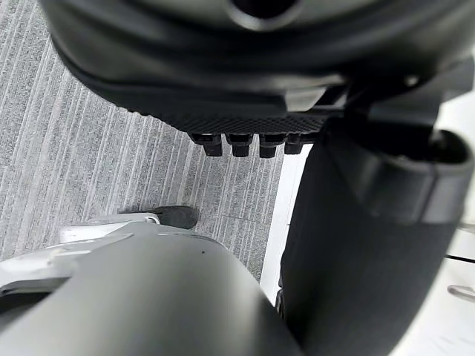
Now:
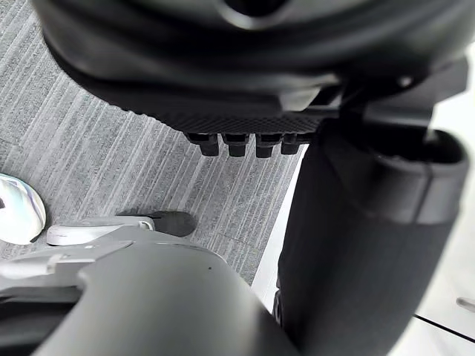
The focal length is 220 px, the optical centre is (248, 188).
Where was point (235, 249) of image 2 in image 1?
[242, 227]
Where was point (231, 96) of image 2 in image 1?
on the gripper
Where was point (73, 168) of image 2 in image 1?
[67, 177]
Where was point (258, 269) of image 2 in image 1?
[268, 243]
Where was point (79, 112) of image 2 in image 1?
[59, 121]
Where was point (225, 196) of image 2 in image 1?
[223, 178]
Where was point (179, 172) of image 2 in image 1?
[171, 162]
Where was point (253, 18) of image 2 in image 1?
moved
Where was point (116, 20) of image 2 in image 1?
on the gripper
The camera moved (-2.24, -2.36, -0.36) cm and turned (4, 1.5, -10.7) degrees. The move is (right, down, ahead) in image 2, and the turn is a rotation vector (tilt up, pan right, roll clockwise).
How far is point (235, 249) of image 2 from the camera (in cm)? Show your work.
Same point in image 1: (242, 227)
Lens distortion: small
With the camera's turn undone = (242, 227) rotated by (-4, -1.5, 10.7) degrees = (227, 241)
Parallax in x = 227 − 235 = -8 px, too small to triangulate
Depth by eye ≈ 62.8 cm
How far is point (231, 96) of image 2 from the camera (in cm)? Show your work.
Same point in image 1: it moves with the camera, so can't triangulate
Depth by eye ≈ 5.5 cm
